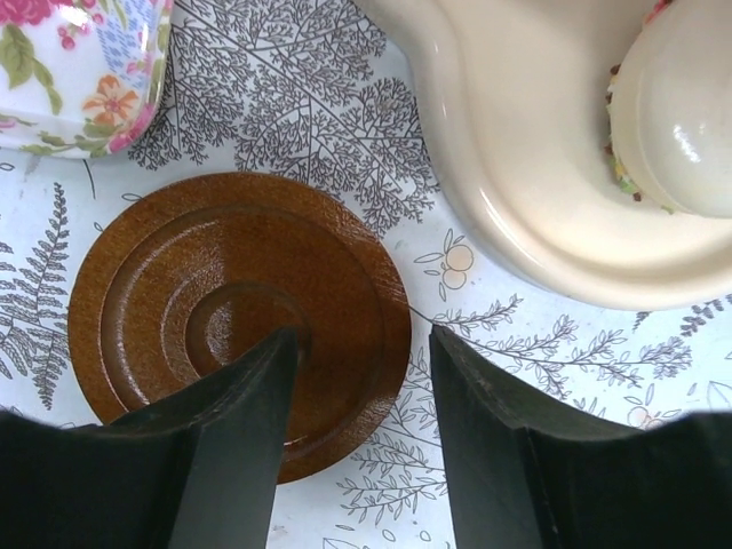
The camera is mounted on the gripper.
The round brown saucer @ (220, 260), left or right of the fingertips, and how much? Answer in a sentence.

Lining my fingers up with the round brown saucer @ (220, 260) takes a sideways move of 4.6 cm to the left.

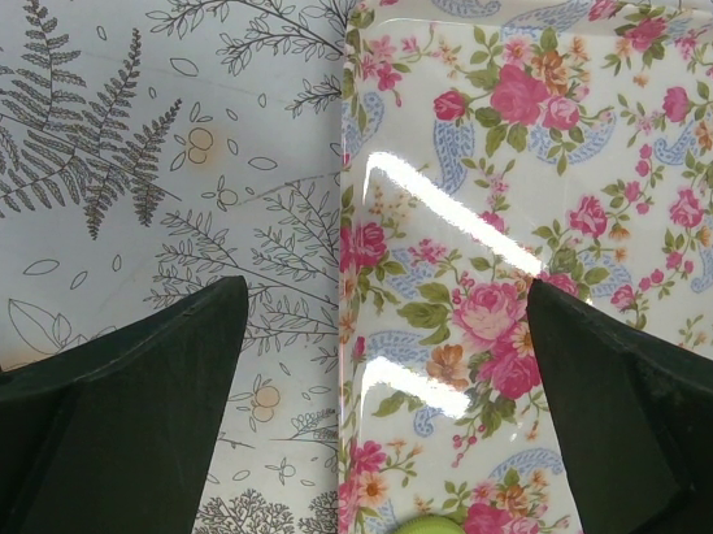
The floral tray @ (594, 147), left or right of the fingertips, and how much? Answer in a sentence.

Lining my fingers up with the floral tray @ (594, 147) takes a sideways move of 9.1 cm to the right.

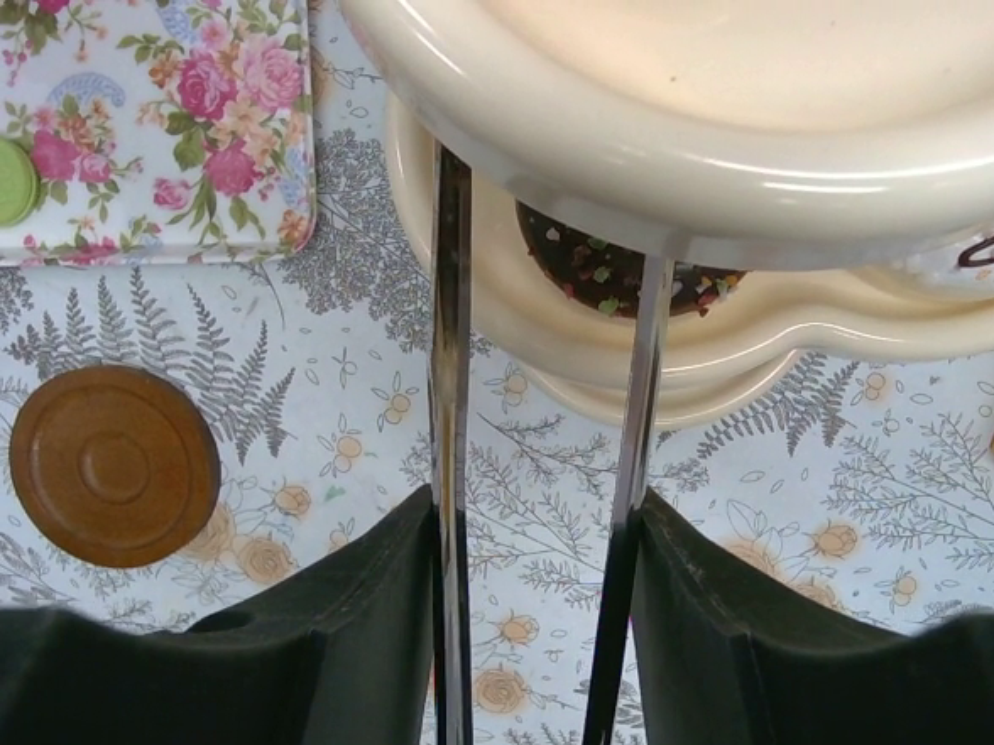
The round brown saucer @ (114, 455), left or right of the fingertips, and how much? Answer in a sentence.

Lining my fingers up with the round brown saucer @ (114, 455) takes a sideways move of 22.5 cm to the left.

